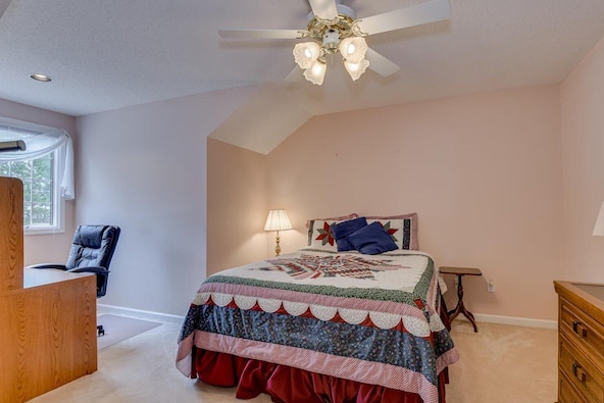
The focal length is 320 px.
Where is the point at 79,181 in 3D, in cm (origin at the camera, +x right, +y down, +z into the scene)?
(-287, -26, 423)

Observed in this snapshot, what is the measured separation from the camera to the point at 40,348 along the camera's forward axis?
7.09 feet

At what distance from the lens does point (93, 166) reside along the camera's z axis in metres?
4.13

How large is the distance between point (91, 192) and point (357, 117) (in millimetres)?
3477

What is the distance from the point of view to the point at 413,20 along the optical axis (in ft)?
5.43

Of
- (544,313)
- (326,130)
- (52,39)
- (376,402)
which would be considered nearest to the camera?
(376,402)

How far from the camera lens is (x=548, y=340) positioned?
287cm

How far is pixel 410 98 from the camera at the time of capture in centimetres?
363

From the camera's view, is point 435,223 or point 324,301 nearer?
point 324,301

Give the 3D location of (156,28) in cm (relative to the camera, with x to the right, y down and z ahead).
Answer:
(-98, -117, 224)

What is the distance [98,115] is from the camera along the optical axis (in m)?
4.11

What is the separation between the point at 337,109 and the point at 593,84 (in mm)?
2406

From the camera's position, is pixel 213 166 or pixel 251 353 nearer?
pixel 251 353

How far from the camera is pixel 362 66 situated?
194cm

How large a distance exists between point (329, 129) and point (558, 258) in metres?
2.85

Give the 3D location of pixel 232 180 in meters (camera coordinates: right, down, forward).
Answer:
(-0.81, -0.25, 3.79)

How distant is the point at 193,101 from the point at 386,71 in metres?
2.16

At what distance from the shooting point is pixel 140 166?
3792 mm

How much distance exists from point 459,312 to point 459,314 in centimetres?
28

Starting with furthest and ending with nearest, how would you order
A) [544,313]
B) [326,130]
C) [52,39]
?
[326,130] → [544,313] → [52,39]

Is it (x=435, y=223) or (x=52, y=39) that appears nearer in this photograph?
(x=52, y=39)

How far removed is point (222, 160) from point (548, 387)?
3390 mm

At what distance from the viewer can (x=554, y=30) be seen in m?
2.25
